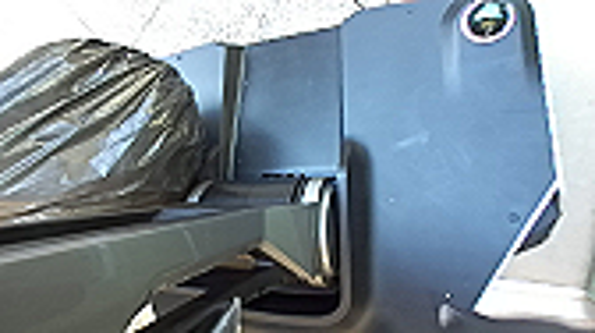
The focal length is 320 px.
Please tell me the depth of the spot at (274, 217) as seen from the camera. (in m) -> about 0.276 metres
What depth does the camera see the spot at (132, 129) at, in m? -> about 0.332 metres
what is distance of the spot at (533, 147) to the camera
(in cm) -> about 35.0 centimetres
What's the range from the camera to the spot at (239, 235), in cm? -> about 22.7 centimetres
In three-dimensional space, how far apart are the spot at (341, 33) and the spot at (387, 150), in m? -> about 0.177 metres
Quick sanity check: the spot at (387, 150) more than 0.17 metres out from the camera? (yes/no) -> yes
